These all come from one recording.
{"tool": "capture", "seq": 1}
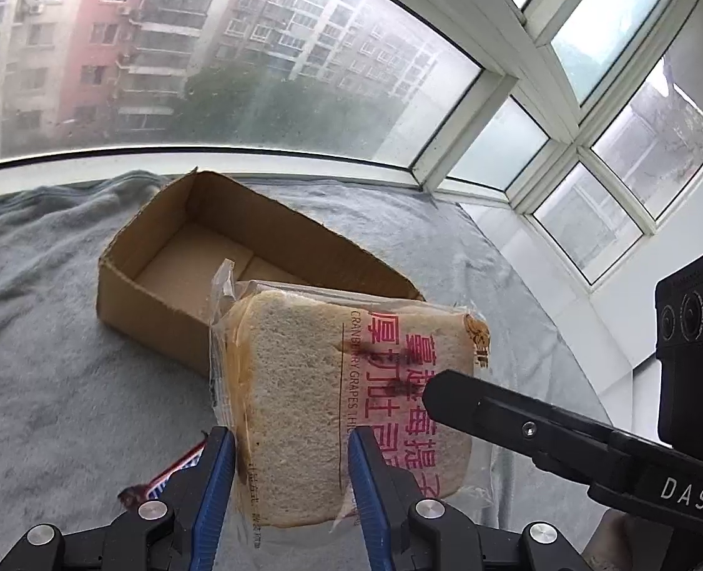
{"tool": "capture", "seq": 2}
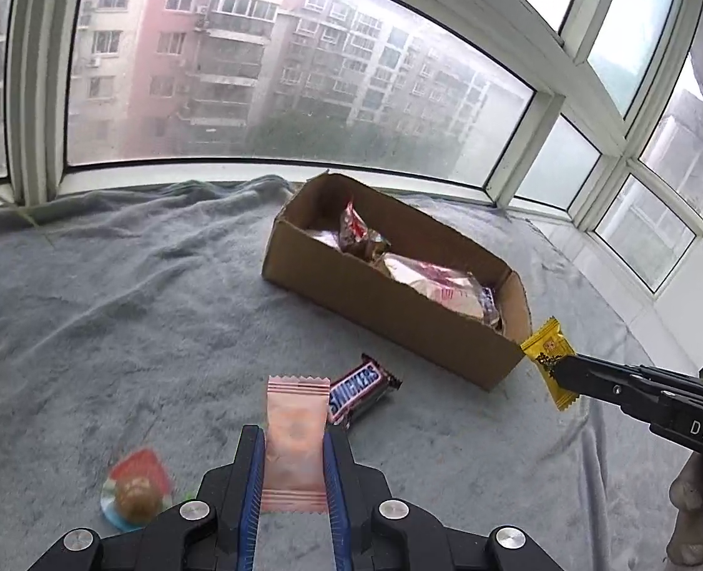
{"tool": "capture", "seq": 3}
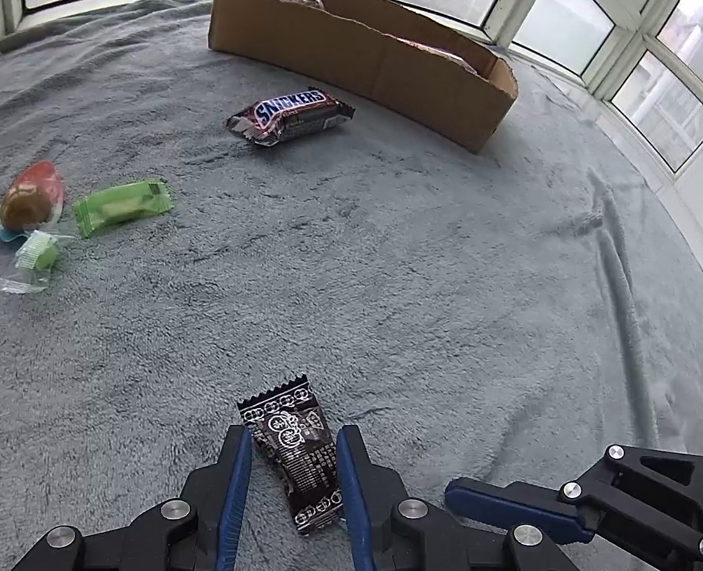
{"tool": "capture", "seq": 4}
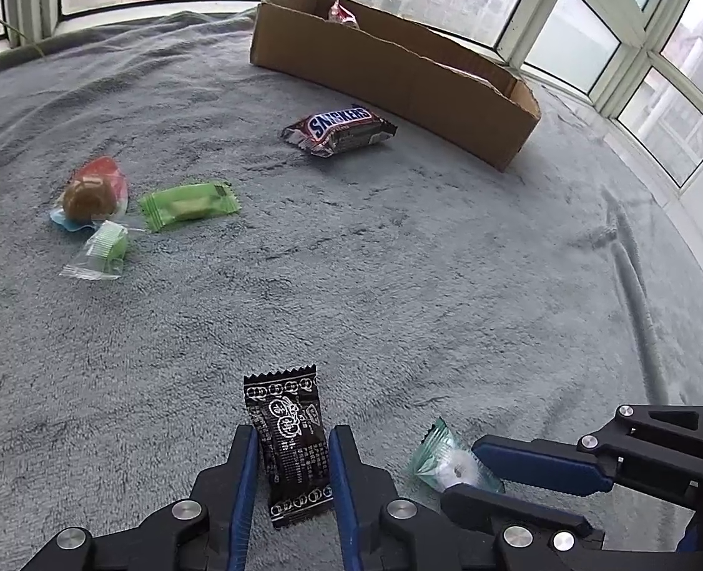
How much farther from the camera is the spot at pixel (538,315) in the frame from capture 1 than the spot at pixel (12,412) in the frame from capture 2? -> 57.5 centimetres.
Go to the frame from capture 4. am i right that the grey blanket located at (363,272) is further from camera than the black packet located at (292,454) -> Yep.
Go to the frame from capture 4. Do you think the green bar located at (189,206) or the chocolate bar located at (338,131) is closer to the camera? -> The green bar.
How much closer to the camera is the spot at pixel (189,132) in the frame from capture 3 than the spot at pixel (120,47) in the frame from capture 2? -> 9.0 centimetres.
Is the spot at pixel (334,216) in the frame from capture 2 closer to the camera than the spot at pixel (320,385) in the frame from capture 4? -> Nope.
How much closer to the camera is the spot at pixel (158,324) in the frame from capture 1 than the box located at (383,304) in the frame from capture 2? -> 9.6 centimetres.
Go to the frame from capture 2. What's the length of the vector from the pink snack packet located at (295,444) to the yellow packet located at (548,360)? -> Roughly 16.3 centimetres.
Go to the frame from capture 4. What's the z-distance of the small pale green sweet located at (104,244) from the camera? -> Roughly 13.1 centimetres.
